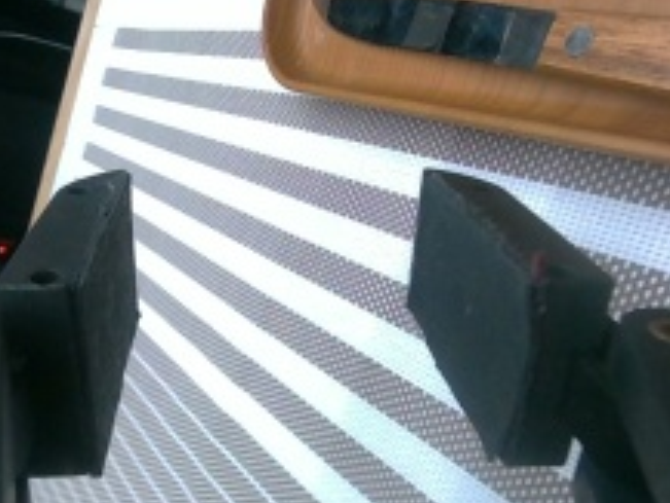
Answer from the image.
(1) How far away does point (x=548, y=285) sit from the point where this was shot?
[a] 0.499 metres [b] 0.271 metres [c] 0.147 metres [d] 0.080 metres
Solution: d
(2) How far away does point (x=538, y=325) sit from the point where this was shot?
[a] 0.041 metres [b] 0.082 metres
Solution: b
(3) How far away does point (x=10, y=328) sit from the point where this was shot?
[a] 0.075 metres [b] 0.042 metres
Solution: a
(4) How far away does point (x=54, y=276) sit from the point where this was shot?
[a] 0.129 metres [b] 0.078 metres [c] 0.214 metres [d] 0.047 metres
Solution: b
